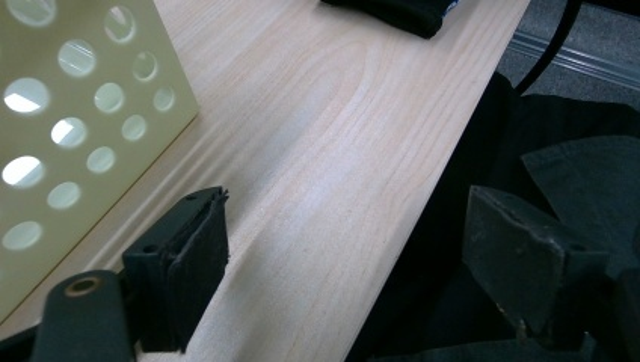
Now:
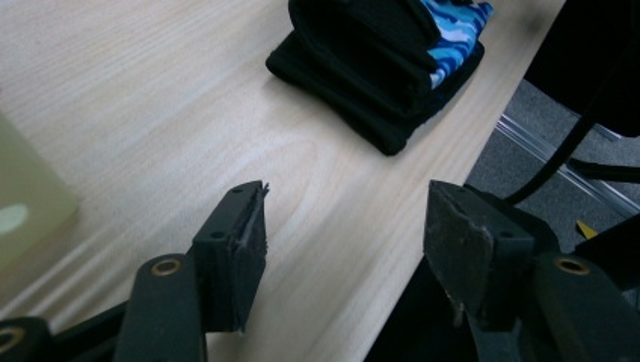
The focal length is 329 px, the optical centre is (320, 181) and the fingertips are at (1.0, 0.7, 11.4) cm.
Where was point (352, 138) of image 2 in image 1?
[393, 31]
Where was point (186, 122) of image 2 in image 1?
[259, 48]
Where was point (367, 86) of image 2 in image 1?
out of view
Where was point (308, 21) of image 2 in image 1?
out of view
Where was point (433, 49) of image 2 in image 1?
out of view
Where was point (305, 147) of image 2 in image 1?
[355, 45]
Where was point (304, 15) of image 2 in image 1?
out of view
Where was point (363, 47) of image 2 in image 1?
out of view
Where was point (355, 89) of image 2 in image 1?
out of view
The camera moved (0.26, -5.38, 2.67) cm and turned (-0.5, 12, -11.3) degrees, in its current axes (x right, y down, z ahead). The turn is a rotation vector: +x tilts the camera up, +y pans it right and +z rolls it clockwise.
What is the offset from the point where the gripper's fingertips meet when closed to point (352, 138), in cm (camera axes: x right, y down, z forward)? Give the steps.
Same point in image 1: (393, 31)
Lens distortion: small
Corrected for the turn = (393, 31) rotated by (0.5, -12, 11.3) degrees = (351, 43)
Shift in y = 43 − 138 = -95 px
Pixels from centre = 43 − 181 = -138 px
Depth = (focal length × move down − pixels from centre × move ahead) / shift = (329 × (-5.38) − (-138) × 2.67) / (-95) = (-1770.02 − (-368.46)) / (-95) = -1401.56 / (-95) = 14.8 cm
Right of the camera = (x − centre x) × depth / focal length = (352 − 320) × 14.8 / 329 = 1.4 cm
Down from the camera = (y − centre y) × depth / focal length = (138 − 181) × 14.8 / 329 = -1.9 cm
From the fingertips = (right, down, depth) − fingertips = (1.4, -1.9, 14.8) − (1.0, 0.7, 11.4) = (0.4, -2.6, 3.4) cm
Is that point where the fingertips would close? no
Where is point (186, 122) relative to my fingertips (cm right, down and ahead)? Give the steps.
Same point in image 1: (259, 48)
Lens distortion: small
Corrected for the turn = (259, 48) rotated by (0.5, -12, 11.3) degrees = (214, 20)
Shift in y = 20 − 122 = -102 px
Pixels from centre = 20 − 181 = -161 px
Depth = (focal length × move down − pixels from centre × move ahead) / shift = (329 × (-5.38) − (-161) × 2.67) / (-102) = (-1770.02 − (-429.87)) / (-102) = -1340.15 / (-102) = 13.1 cm
Right of the camera = (x − centre x) × depth / focal length = (186 − 320) × 13.1 / 329 = -5.3 cm
Down from the camera = (y − centre y) × depth / focal length = (122 − 181) × 13.1 / 329 = -2.3 cm
From the fingertips = (right, down, depth) − fingertips = (-5.3, -2.3, 13.1) − (1.0, 0.7, 11.4) = (-6.3, -3.0, 1.7) cm
Is that point where the fingertips would close? no
